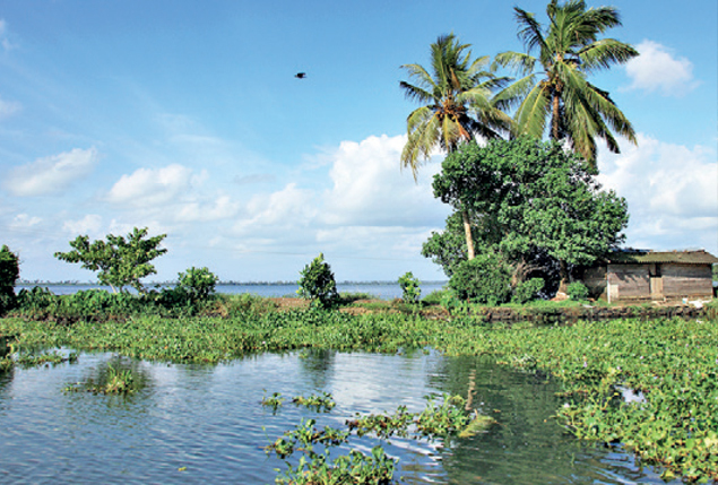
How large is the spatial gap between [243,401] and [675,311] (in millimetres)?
23271

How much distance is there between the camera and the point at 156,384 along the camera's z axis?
11.3 metres

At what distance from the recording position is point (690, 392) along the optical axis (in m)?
8.73

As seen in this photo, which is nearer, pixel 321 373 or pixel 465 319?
pixel 321 373

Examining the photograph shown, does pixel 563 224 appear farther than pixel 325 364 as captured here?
Yes

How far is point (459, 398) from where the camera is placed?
396 inches

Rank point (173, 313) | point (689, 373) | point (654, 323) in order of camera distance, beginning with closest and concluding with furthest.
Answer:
point (689, 373) → point (654, 323) → point (173, 313)

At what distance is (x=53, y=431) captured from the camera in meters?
8.20

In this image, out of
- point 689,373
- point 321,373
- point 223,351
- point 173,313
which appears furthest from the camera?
point 173,313

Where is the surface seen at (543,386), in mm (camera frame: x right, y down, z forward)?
(4038, 3146, 11336)

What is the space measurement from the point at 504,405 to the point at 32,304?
23.3 m

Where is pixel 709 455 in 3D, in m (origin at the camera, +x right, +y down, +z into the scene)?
(4.40, 2.67, 6.49)

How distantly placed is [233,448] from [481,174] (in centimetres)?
2484

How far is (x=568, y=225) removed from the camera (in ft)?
92.3

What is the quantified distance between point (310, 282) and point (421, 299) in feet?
24.5

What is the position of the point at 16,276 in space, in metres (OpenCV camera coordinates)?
(-16.93, 1.68, 25.58)

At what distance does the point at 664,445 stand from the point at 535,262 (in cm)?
2519

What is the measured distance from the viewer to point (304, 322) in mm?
21484

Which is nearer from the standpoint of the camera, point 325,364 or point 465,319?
point 325,364

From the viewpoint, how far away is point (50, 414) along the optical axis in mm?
9086

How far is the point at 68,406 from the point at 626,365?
11.8 meters

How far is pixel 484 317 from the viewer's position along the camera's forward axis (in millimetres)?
23875

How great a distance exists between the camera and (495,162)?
28.8 meters
